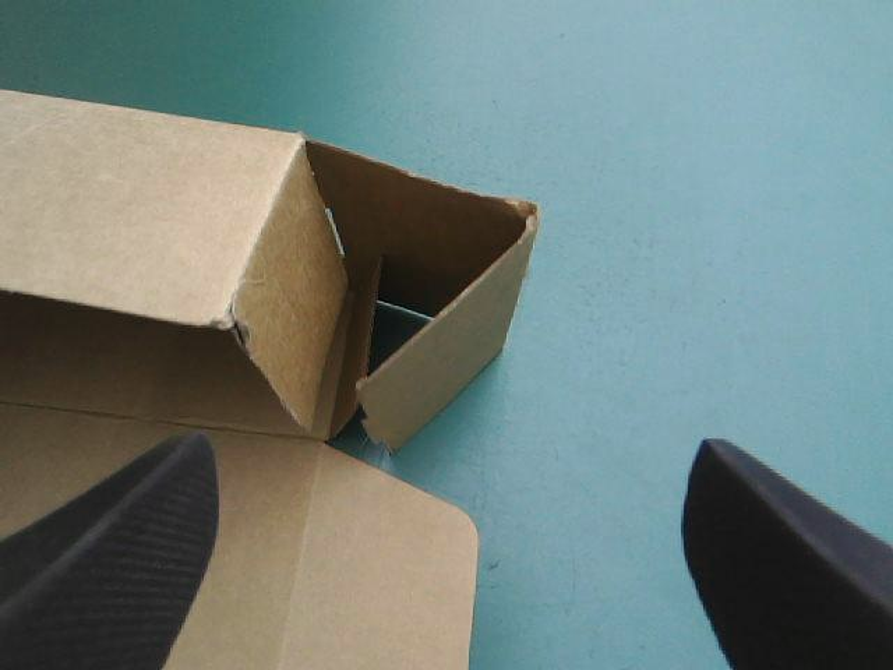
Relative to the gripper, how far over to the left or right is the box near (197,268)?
3.7 inches left
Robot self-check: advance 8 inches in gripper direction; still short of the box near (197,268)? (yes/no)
no
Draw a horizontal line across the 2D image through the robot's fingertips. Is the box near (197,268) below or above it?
above
